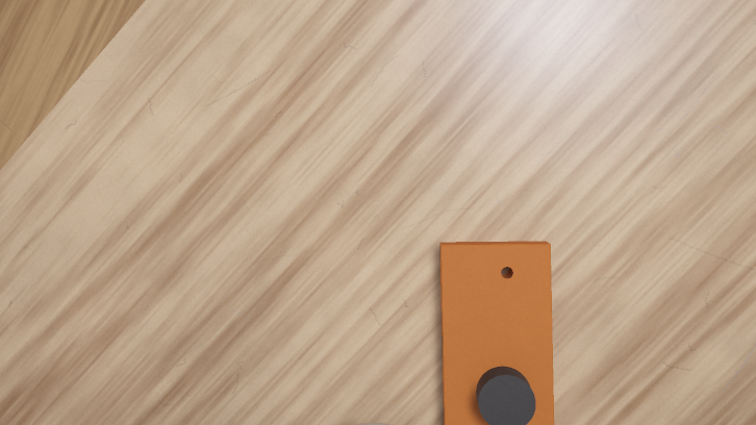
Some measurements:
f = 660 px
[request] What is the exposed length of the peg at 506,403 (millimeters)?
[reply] Approximately 13 mm
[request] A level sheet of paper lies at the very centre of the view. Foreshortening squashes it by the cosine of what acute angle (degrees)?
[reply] Approximately 6°
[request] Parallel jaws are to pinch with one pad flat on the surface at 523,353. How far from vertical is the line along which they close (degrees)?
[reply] Approximately 0°
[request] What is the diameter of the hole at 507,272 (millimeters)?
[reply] Approximately 5 mm
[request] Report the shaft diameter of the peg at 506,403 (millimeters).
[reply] Approximately 24 mm
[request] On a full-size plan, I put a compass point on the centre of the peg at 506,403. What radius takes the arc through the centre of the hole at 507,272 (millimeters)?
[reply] Approximately 54 mm
